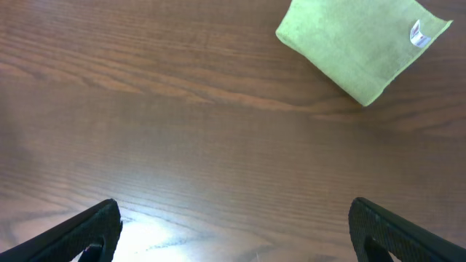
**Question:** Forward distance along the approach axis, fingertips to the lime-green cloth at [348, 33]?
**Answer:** about 293 mm

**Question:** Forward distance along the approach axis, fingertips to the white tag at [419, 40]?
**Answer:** about 293 mm

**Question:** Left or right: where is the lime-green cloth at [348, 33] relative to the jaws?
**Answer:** right

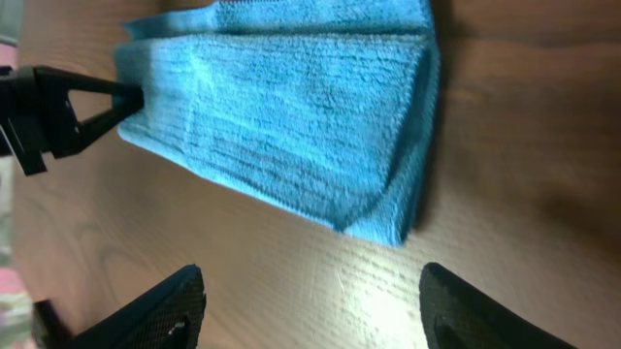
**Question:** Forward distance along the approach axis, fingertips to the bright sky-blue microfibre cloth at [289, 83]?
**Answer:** about 87 mm

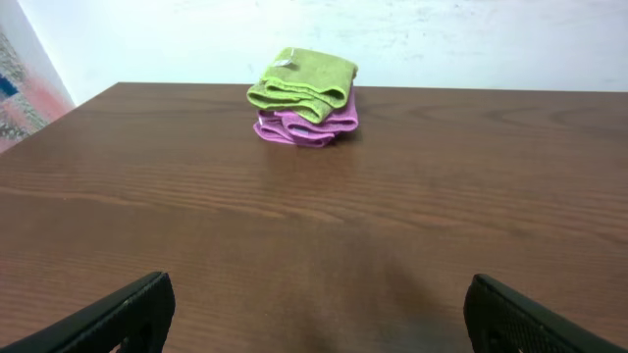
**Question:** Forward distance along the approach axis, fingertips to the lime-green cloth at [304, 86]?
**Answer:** about 327 mm

